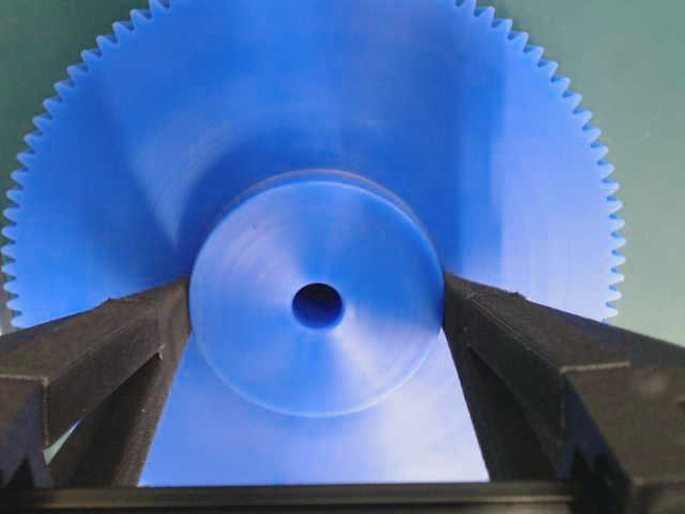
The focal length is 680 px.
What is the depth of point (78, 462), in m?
0.126
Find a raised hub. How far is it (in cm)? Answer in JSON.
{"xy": [316, 354], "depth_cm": 16.8}
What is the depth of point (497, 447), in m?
0.127
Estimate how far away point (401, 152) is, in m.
0.163
